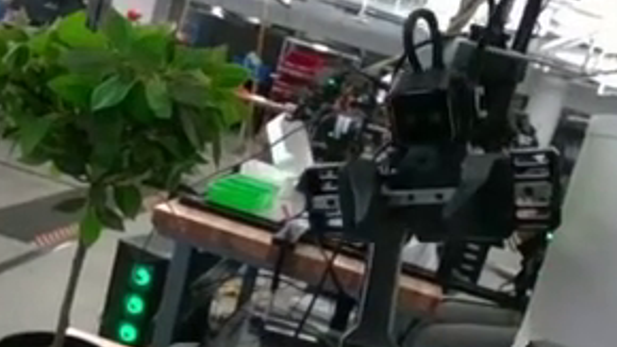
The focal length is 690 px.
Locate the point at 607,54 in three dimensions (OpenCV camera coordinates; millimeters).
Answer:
(2111, -830, 4973)

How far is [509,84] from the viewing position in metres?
0.545

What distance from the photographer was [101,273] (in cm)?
361.3

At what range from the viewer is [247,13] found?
555.2cm

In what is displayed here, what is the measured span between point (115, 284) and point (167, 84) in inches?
85.74

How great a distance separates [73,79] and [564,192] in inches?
15.43

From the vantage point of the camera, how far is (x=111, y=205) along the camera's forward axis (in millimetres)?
600

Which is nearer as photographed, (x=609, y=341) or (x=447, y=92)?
(x=609, y=341)

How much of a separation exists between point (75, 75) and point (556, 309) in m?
0.414

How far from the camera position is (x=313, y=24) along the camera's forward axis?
550.7 cm

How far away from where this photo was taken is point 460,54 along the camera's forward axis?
1.824ft

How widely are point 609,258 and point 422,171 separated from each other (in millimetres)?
153

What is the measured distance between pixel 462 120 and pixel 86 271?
11.034 feet

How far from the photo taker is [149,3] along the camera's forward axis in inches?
220.97

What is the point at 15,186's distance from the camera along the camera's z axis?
4.999 metres

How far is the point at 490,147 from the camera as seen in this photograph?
546 mm

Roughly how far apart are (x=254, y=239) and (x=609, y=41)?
3983 millimetres

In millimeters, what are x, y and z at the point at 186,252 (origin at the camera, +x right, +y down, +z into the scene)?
(-373, 242, 2095)

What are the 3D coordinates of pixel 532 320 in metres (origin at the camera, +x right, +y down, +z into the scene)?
(0.178, 0.116, 0.535)
